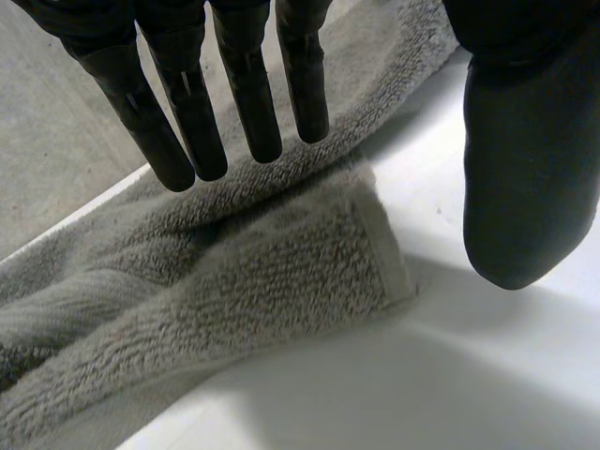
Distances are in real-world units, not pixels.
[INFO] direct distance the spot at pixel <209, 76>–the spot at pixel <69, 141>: 25 cm
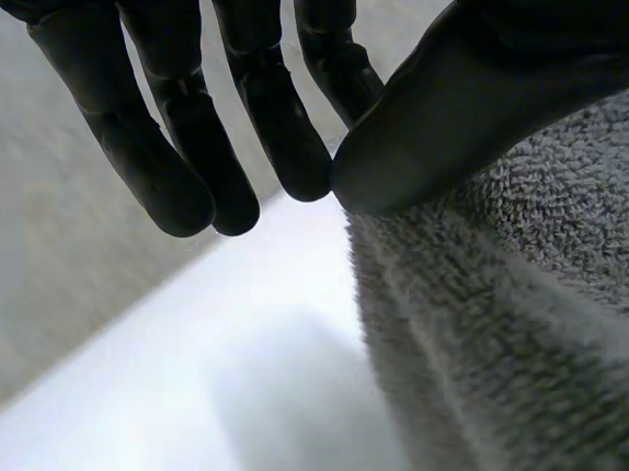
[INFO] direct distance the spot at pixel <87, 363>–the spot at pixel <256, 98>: 46 cm
